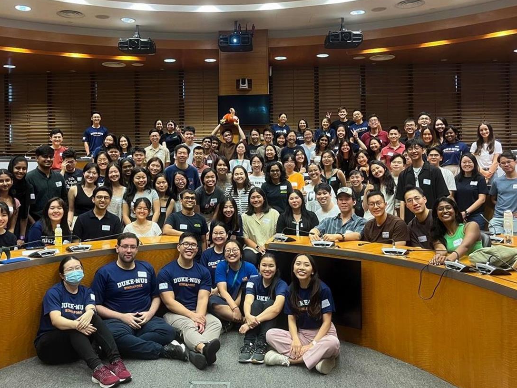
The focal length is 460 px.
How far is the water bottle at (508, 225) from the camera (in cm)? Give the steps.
Edges: (508, 210), (508, 244)
Real size ≈ 30.3 cm
Size in pixels = 244 − 210 = 34 px
Depth = focal length × real size ÷ size in pixels = 460 × 30.3 ÷ 34 = 409.9 cm
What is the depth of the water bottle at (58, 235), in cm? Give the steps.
Edges: (58, 224), (58, 246)
Real size ≈ 19.1 cm
Size in pixels = 246 − 224 = 22 px
Depth = focal length × real size ÷ size in pixels = 460 × 19.1 ÷ 22 = 399.4 cm
